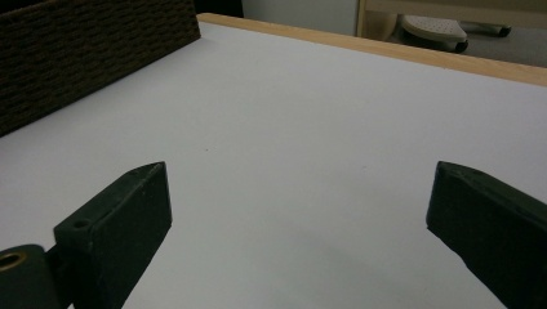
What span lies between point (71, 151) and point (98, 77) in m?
0.148

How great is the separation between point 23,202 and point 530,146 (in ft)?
1.587

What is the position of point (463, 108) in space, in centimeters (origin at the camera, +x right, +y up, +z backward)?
(20.9, 5.0, -30.5)

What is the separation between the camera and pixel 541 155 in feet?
0.812

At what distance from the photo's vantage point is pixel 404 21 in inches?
65.68

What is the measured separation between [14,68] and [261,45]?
340 millimetres

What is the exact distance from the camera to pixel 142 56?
18.08 inches

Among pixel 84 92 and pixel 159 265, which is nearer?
pixel 159 265

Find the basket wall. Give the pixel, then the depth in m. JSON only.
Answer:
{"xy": [78, 58], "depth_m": 0.389}

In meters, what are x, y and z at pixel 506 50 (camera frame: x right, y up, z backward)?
(1.260, 0.560, -1.504)

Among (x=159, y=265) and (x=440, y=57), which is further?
(x=440, y=57)

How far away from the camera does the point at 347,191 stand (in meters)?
0.242

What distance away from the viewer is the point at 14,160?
321mm

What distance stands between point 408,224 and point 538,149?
153 mm

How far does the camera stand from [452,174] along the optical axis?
0.082m

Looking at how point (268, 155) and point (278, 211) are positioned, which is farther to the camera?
point (268, 155)

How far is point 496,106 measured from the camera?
0.992ft

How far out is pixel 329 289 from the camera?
185 millimetres
